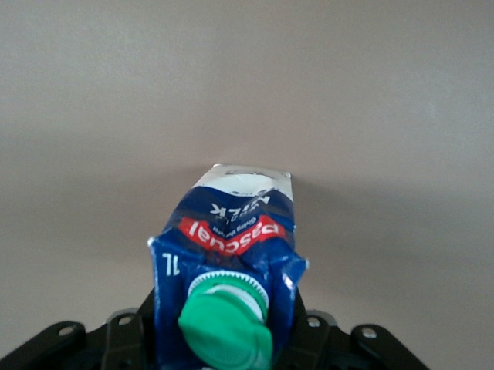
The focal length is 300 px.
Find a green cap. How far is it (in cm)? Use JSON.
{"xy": [224, 315], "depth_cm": 10.0}
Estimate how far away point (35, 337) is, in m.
0.104
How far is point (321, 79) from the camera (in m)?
0.269
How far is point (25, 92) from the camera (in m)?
0.277
